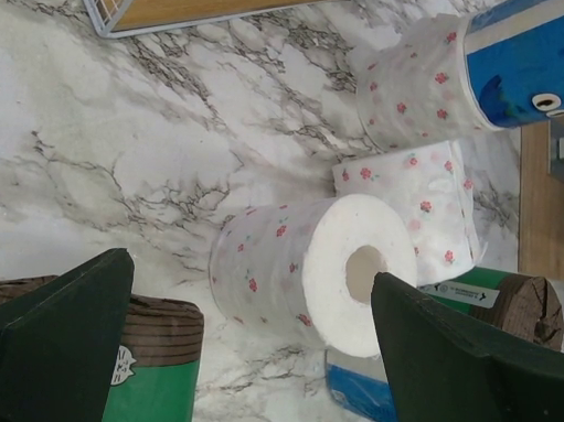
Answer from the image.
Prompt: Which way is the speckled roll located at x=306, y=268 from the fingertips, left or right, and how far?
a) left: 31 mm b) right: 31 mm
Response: b) right: 31 mm

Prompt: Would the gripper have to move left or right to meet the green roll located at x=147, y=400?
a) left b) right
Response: a) left

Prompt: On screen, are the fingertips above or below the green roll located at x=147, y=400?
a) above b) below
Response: a) above

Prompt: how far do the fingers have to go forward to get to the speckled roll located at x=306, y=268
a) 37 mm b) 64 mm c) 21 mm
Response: b) 64 mm

